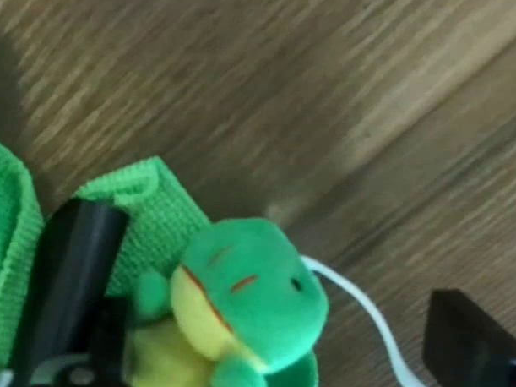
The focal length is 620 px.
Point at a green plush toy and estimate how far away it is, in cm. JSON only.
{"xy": [230, 317], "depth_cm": 13.5}
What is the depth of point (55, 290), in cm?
14.5
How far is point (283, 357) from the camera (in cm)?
13.8
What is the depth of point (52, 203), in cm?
16.4
